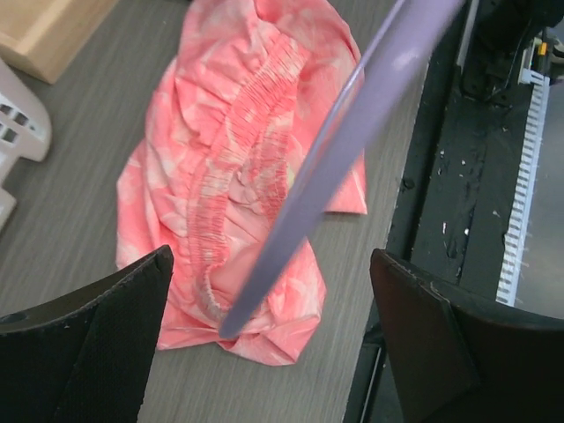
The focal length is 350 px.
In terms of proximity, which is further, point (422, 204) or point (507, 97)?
point (507, 97)

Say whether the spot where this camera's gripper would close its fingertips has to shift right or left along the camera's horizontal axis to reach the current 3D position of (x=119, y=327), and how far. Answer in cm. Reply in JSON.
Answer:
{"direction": "left", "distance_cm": 4.3}

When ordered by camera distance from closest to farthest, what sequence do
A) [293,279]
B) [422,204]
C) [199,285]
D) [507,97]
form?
[199,285]
[293,279]
[422,204]
[507,97]

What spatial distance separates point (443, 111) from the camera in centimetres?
44.3

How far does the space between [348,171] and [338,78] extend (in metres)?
0.324

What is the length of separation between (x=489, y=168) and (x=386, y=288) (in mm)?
372

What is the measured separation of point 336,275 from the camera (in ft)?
1.243

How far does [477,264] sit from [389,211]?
0.116 m

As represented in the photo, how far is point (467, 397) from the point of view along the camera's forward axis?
7.7cm

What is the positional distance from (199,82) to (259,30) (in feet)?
0.271

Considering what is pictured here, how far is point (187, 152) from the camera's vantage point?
1.191ft

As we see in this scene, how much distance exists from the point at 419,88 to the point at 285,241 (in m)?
0.405

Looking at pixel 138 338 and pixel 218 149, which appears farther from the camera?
pixel 218 149

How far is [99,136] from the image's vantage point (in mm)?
392

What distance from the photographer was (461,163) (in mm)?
423

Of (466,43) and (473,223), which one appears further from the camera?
(466,43)

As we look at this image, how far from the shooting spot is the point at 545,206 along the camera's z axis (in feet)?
1.370

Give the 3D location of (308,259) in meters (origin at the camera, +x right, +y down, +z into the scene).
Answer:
(0.027, 0.048, 0.360)

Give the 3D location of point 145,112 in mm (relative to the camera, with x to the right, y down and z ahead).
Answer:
(-161, -119, 404)

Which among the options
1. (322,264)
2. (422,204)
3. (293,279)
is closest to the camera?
(293,279)

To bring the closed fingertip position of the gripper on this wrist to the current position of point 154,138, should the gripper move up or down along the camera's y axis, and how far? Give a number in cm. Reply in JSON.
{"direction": "up", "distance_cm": 9.2}

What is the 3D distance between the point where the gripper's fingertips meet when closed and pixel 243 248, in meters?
0.194

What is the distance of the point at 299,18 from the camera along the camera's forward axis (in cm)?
41.1

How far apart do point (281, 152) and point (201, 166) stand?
84mm

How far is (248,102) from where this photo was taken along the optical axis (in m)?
0.383

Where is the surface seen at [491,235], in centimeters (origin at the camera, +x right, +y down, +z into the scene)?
(24.4, 2.6, 40.1)

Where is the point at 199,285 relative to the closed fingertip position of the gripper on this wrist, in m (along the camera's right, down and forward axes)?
(-0.070, 0.046, 0.156)
